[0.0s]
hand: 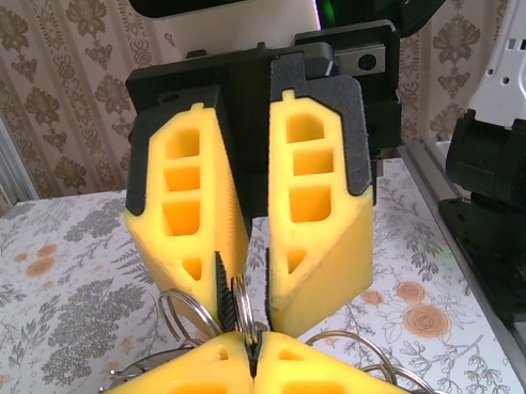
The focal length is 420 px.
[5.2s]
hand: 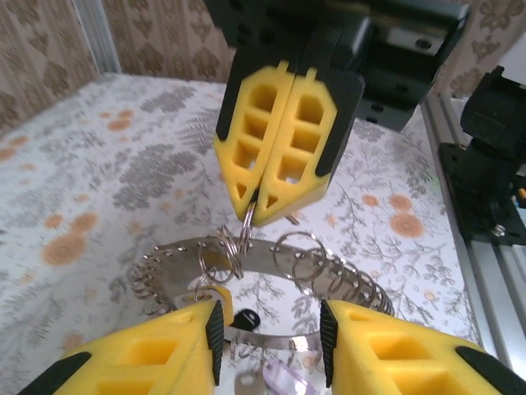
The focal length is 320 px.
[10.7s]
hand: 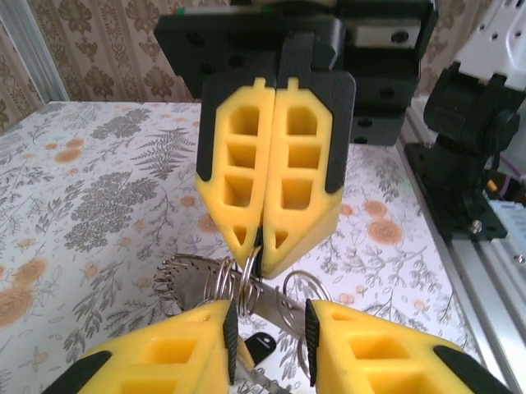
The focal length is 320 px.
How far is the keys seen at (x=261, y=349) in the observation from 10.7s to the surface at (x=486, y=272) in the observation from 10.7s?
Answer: 24 cm
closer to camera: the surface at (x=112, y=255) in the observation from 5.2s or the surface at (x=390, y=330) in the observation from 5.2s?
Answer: the surface at (x=390, y=330) in the observation from 5.2s
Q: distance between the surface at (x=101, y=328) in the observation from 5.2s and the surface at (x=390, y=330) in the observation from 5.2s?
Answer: 30 cm
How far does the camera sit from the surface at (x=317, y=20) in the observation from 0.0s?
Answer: 15 cm
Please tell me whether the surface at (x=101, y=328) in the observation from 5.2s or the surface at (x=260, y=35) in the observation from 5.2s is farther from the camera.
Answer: the surface at (x=101, y=328) in the observation from 5.2s
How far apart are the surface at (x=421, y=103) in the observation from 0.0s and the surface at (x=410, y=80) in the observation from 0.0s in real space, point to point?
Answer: 4 cm
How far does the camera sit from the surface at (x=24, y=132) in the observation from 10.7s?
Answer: 59 cm
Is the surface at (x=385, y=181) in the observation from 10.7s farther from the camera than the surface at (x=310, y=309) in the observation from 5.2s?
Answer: yep
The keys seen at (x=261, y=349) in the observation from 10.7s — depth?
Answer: 26 cm
